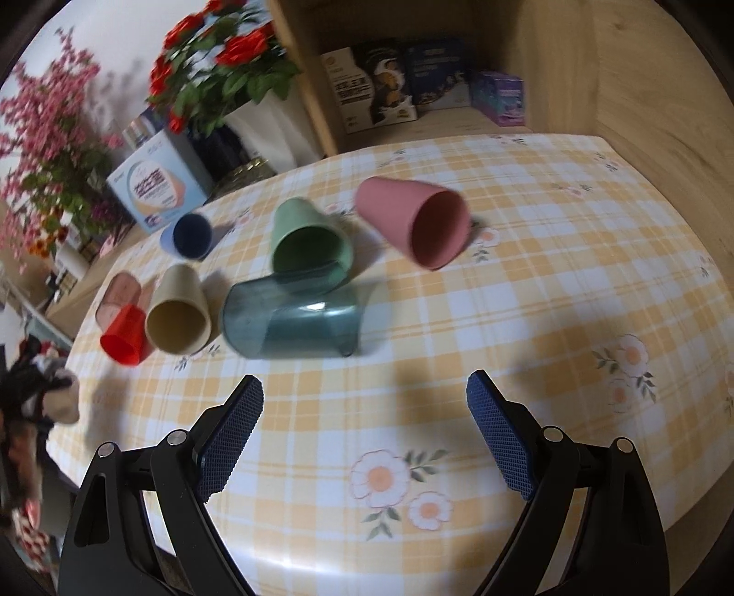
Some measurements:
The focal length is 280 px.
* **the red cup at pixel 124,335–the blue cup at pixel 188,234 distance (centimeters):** 18
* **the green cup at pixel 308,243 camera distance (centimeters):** 27
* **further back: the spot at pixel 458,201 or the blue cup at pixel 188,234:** blue cup at pixel 188,234
